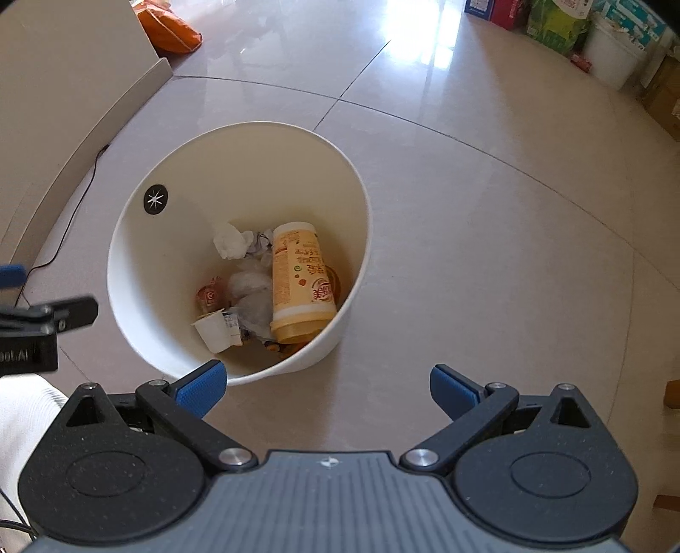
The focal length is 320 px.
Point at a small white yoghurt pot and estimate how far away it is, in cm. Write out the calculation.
Location: (214, 329)
Endpoints: (212, 312), (225, 350)
Apparent size = sqrt((225 - 212)**2 + (350 - 312)**2) = 40 px
Physical size ~ 4.7 cm
Depth = focal length * physical size / apparent size = 320 * 4.7 / 40 = 37.6 cm
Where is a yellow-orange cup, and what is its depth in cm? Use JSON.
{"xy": [299, 280], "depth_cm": 32.3}
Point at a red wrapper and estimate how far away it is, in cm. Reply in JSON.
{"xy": [208, 295], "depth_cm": 37.6}
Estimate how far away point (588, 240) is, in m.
0.457
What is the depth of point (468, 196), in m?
0.498
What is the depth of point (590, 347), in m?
0.397
